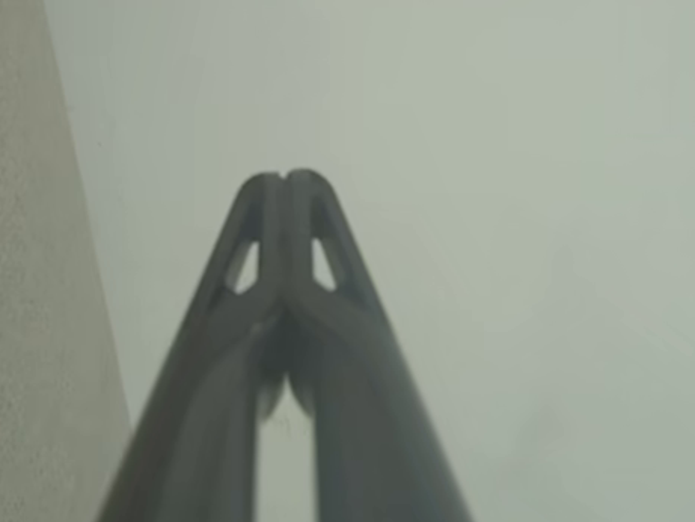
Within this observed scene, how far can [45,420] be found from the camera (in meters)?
0.36

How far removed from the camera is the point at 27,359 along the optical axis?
1.093ft

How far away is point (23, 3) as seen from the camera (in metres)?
0.30

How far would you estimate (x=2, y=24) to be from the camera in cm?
28.3

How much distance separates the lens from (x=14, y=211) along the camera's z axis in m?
0.31
